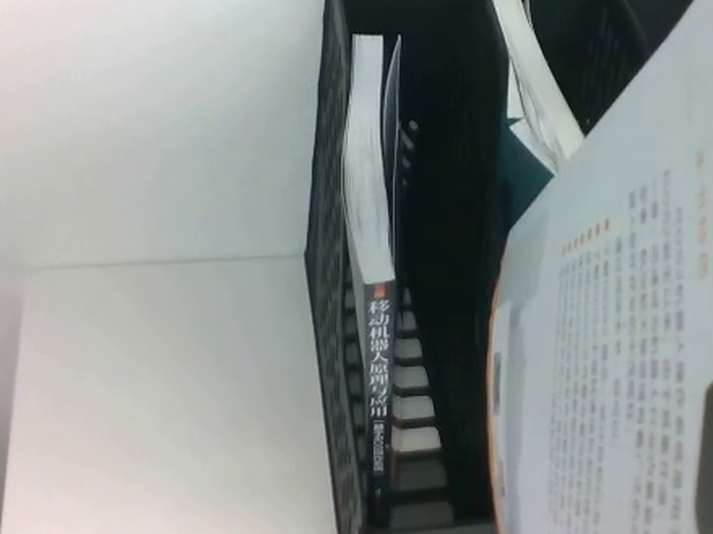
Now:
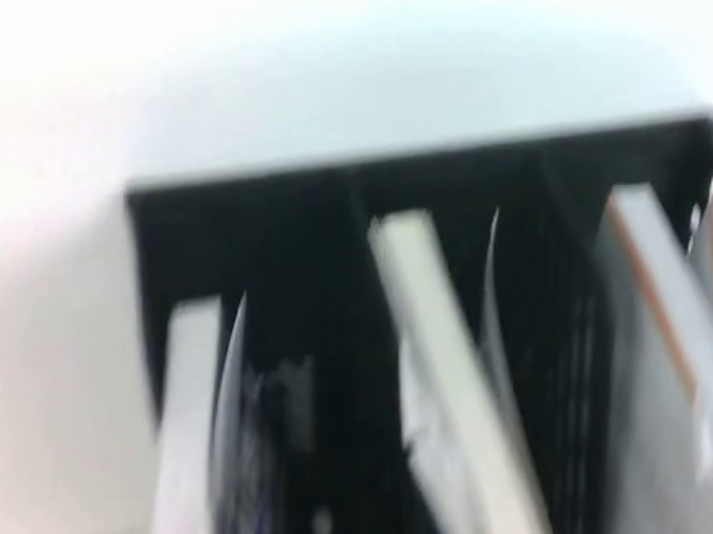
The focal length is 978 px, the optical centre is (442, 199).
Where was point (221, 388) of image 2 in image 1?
[387, 82]
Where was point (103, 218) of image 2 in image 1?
out of view
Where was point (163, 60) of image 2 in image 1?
out of view
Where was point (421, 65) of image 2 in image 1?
out of view
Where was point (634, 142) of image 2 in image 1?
out of view
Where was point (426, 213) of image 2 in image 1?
out of view
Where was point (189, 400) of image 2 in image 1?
[367, 82]
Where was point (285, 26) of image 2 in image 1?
out of view
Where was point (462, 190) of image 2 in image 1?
out of view
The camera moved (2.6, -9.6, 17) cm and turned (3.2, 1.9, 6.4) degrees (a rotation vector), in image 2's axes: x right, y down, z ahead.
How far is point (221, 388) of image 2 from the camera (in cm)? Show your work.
Same point in image 1: (387, 82)
Lens distortion: small
Corrected for the turn = (387, 82) rotated by (-3.2, -1.9, -6.4) degrees = (345, 145)
Parallax in y = 145 − 388 = -243 px
Pixels from centre = 145 − 199 = -54 px
Depth = (focal length × move down − pixels from centre × move ahead) / parallax = (978 × (-9.6) − (-54) × 17) / (-243) = (-9388.8 − (-918)) / (-243) = -8470.8 / (-243) = 34.9 cm
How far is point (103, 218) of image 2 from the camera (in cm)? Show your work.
Same point in image 1: out of view, so can't triangulate
Estimated depth ≈ 40.2 cm
